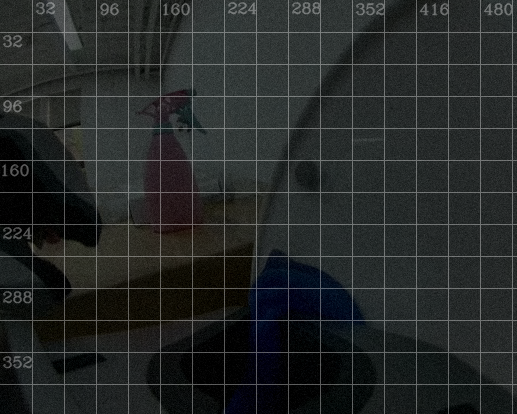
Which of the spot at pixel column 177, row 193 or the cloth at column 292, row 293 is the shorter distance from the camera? the cloth at column 292, row 293
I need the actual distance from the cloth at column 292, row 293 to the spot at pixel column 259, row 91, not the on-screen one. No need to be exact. roughly 60 cm
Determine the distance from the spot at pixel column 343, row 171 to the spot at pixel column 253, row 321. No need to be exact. roughly 10 cm
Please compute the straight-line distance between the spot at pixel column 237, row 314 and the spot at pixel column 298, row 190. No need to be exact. roughly 8 cm
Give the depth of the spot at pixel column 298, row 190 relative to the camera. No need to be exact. roughly 10 cm
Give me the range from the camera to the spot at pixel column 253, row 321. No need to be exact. roughly 9 cm
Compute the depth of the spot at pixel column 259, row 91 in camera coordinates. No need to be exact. roughly 52 cm
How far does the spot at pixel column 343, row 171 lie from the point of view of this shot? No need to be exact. roughly 8 cm
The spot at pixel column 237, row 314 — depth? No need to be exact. roughly 9 cm
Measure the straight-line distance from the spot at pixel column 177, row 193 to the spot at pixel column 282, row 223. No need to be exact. roughly 18 cm
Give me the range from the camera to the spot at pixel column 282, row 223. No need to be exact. roughly 11 cm
